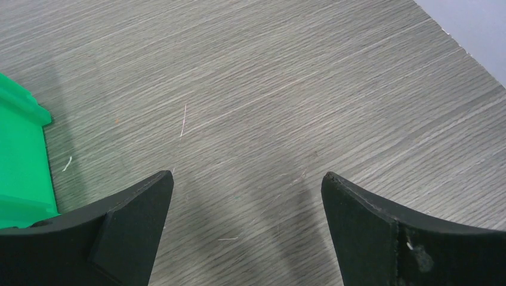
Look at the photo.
- do i go right to grab the green bin at x=27, y=193?
(A) No
(B) Yes
- A
